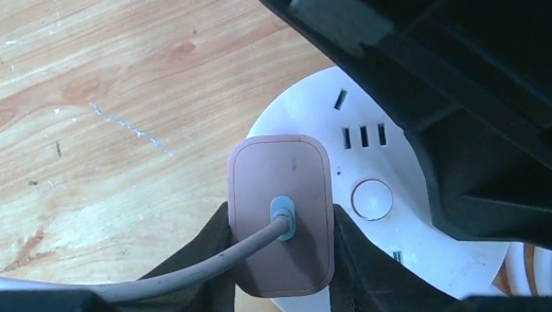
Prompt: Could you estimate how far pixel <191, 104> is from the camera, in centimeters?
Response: That's 20.2 cm.

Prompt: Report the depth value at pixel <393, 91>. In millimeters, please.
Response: It's about 78 mm away.

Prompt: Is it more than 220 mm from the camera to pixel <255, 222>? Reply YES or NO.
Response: NO

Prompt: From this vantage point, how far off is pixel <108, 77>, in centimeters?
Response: 20.7 cm.

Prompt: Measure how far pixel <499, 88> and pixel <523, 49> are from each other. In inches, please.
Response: roughly 0.6 in

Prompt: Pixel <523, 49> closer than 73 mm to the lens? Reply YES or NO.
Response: YES

